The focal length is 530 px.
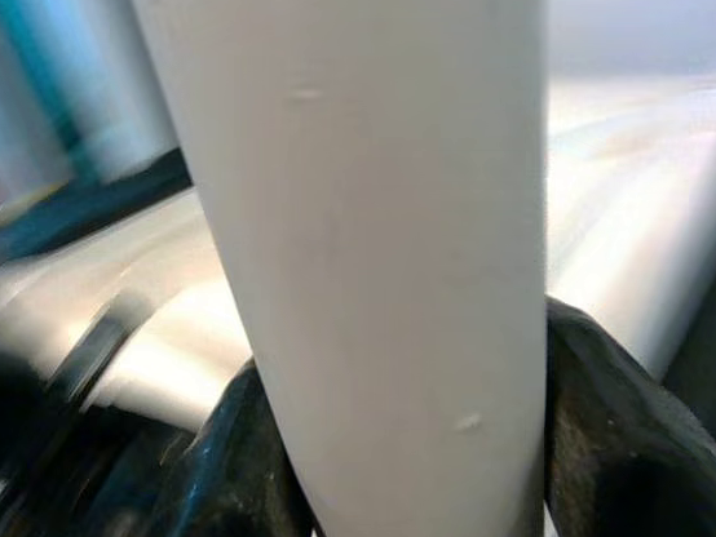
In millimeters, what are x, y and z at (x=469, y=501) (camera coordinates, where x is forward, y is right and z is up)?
(63, 13, -28)

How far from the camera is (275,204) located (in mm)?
54

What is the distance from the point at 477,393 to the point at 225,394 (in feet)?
0.107

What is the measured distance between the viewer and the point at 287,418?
62 mm

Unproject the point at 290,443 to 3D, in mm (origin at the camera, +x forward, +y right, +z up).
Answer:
(63, -8, -21)

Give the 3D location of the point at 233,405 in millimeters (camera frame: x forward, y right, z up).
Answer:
(65, -15, -17)

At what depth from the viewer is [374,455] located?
5.9cm

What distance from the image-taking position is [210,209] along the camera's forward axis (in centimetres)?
6.0

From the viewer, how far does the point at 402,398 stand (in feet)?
0.186

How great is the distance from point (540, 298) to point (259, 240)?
0.109 ft

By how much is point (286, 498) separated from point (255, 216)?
3.3 cm

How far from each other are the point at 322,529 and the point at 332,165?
4.6 cm

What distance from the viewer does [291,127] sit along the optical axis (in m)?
0.053

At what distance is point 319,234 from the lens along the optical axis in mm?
54

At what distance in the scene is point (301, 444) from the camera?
0.203 feet

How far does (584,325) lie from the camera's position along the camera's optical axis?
0.070 meters

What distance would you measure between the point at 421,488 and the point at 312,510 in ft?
0.050
